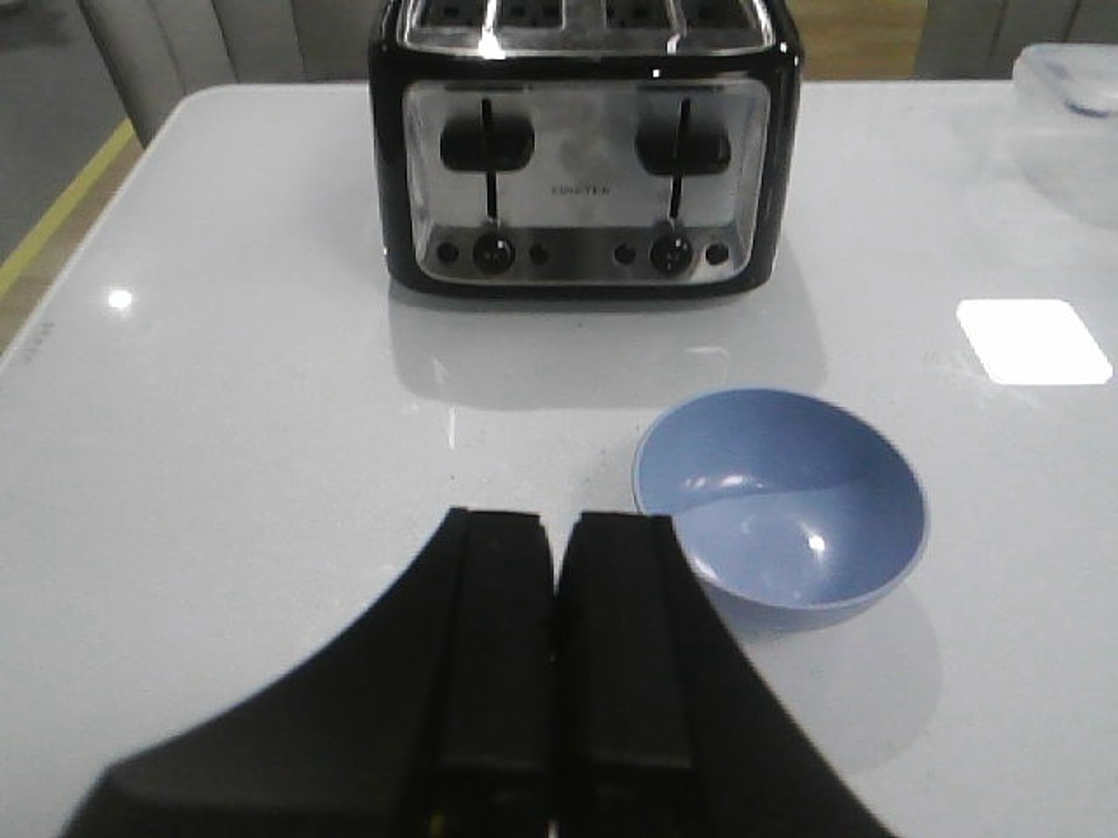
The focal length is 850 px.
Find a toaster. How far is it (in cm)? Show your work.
Pixel: (577, 147)
Endpoints: (376, 147), (790, 147)
Apparent size = 790 - 376 = 414 px
Actual size ~ 24.9 cm
Depth = focal length * actual size / apparent size = 850 * 24.9 / 414 = 51.1 cm
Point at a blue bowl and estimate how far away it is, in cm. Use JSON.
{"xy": [793, 505], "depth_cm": 45.5}
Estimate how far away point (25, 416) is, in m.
0.514
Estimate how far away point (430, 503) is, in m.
0.465
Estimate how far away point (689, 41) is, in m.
0.498
